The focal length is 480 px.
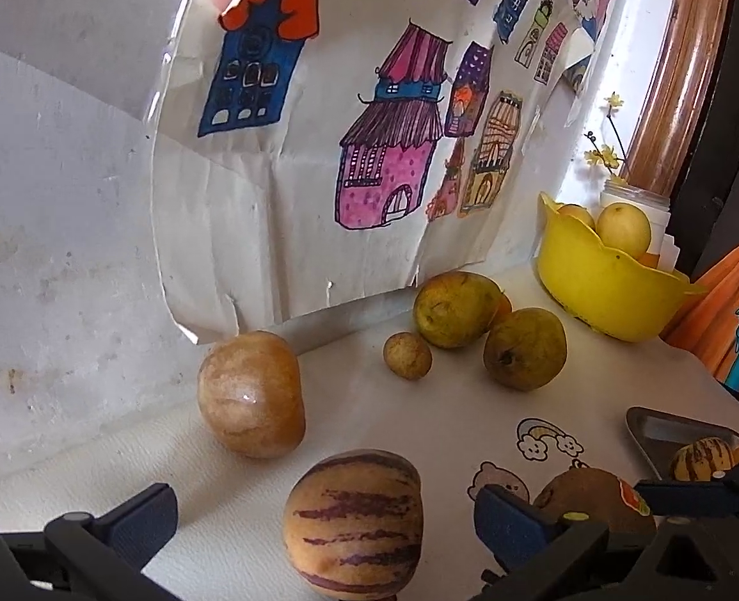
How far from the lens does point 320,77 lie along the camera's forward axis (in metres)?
0.175

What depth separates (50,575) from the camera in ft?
0.218

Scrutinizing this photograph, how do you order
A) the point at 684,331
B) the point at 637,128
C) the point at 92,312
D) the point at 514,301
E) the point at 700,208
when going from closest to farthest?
the point at 92,312 → the point at 514,301 → the point at 637,128 → the point at 700,208 → the point at 684,331

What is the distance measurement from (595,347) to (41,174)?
1.519 feet

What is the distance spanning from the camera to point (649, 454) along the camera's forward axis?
0.892 feet

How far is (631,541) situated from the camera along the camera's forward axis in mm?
78

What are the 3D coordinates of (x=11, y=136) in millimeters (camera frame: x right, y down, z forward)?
(-94, -50, 96)

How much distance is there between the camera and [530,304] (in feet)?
1.531

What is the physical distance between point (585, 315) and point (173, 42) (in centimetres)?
45.3

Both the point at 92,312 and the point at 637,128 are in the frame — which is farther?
the point at 637,128

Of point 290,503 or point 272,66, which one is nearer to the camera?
point 290,503

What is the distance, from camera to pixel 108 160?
0.126 meters

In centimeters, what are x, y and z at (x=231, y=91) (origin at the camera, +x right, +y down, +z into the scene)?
(-4.5, -7.4, 14.8)

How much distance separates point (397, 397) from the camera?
0.839 feet

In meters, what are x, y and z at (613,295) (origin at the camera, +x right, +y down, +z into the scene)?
(0.244, -0.013, 0.431)

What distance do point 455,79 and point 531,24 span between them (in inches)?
4.63

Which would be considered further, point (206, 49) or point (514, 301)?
point (514, 301)

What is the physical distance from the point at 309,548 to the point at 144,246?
11.4cm

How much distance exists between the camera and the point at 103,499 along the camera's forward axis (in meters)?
0.136

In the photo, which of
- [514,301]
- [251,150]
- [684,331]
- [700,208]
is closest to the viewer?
[251,150]

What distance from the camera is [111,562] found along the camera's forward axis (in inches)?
2.56

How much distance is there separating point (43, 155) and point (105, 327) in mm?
69

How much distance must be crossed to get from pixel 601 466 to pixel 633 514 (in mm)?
118
